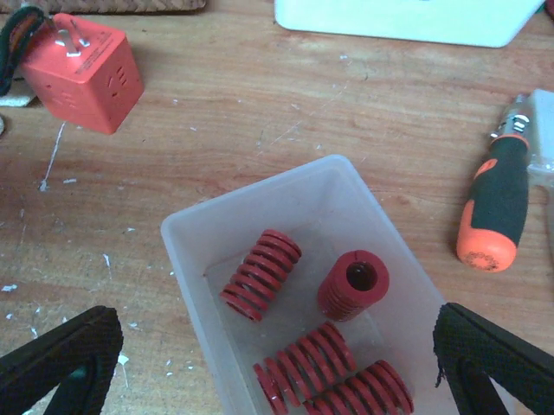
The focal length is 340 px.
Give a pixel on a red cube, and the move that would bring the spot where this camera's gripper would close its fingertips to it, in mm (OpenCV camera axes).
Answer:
[81, 59], offset (-139, -138, 143)

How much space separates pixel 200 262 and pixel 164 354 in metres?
0.059

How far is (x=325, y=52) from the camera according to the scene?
34.0 cm

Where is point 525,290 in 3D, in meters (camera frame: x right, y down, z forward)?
(0.176, 0.059, 0.232)

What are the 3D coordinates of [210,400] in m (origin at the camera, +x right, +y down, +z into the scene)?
(-0.037, 0.113, 0.194)

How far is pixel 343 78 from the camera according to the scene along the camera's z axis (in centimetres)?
32.4

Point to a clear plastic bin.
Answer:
[187,233]

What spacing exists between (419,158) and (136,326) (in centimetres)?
25.0

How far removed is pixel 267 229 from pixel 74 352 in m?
0.152

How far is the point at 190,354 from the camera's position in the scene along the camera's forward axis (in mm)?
205

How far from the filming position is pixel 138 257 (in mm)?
232

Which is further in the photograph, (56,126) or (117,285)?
(56,126)

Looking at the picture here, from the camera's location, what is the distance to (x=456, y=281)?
0.765 feet

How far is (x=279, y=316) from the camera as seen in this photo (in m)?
0.216

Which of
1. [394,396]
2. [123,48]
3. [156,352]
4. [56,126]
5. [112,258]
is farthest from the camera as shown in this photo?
[56,126]

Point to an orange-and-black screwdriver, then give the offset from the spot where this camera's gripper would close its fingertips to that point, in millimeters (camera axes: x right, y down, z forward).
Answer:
[498,207], offset (148, -32, 126)

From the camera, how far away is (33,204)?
0.248m

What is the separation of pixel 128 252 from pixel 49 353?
0.573 feet

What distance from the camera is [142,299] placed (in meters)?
0.219

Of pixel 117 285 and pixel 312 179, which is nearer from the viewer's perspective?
pixel 312 179
